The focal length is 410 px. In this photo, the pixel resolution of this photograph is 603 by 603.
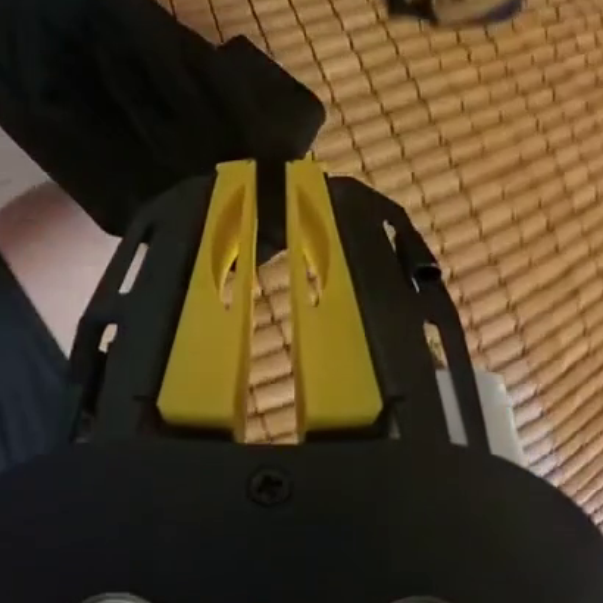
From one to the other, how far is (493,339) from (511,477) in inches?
13.94

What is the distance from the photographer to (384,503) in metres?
0.054

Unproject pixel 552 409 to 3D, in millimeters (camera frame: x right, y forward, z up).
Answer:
(251, 388, -126)

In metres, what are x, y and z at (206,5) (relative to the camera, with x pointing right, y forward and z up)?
(-0.098, 0.338, 0.296)

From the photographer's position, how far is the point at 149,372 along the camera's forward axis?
6.9 centimetres

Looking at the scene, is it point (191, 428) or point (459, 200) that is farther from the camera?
point (459, 200)

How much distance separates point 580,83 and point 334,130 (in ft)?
1.056

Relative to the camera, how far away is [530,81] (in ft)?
1.232

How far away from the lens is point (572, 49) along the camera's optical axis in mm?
382

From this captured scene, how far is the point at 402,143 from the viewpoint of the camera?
362 millimetres

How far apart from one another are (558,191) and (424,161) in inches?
6.27

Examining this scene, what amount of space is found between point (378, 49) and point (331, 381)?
39.3 centimetres

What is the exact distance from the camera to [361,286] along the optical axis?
0.272 feet

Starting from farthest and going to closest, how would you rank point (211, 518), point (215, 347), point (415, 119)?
point (415, 119) → point (215, 347) → point (211, 518)

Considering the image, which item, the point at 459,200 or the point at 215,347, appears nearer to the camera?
the point at 215,347

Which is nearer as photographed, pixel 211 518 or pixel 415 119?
pixel 211 518

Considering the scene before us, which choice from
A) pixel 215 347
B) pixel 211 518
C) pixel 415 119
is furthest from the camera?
pixel 415 119

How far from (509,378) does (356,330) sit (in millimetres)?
365

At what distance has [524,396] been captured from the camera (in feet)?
1.257

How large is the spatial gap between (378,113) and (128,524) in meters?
0.384

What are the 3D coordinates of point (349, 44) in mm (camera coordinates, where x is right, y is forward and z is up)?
(52, 353, 249)

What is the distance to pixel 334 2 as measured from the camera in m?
0.349

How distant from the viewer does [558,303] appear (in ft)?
1.265
